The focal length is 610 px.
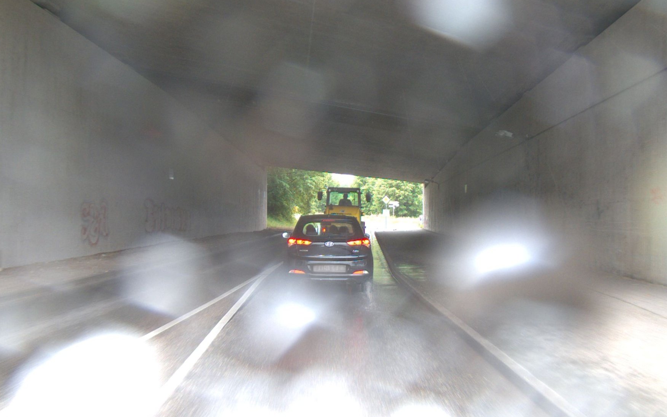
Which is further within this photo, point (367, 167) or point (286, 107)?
point (367, 167)

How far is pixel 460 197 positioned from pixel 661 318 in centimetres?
2924

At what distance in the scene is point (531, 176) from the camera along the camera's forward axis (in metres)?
21.4

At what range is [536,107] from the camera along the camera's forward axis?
20735mm

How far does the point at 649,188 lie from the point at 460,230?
80.9ft

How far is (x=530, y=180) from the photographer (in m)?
21.4

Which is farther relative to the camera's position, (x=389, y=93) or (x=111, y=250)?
(x=389, y=93)

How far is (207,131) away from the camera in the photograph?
32.0 metres

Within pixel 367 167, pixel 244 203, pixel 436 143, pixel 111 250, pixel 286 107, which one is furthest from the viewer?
pixel 367 167

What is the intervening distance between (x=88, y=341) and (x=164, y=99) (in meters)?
19.4

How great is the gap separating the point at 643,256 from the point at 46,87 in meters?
14.8

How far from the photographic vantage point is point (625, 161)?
1362cm

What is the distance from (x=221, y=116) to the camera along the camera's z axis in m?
32.1

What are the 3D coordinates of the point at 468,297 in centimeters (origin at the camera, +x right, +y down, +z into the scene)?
(226, 142, 1023)

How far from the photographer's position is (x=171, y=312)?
363 inches

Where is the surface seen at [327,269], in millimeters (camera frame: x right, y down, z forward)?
(-101, 1045, 11001)

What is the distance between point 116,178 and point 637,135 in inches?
611

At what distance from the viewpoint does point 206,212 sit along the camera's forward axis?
3180 centimetres

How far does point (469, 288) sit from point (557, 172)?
8.68 m

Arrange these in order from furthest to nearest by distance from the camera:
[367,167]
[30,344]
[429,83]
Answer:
[367,167], [429,83], [30,344]

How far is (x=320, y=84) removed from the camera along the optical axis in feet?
80.8

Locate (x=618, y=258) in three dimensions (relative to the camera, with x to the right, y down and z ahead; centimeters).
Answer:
(649, 108, 1394)

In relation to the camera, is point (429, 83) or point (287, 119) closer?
point (429, 83)
